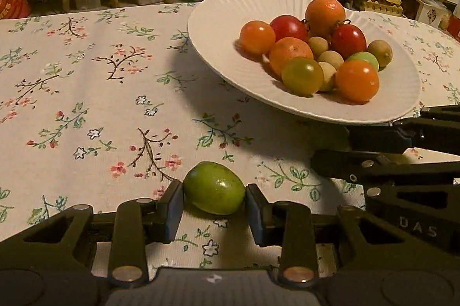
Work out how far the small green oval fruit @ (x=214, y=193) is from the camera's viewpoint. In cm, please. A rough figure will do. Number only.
14

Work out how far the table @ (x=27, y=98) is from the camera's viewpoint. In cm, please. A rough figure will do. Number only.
21

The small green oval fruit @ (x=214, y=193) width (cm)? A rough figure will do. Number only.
3

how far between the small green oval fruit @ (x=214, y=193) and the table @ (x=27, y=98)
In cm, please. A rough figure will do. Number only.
18

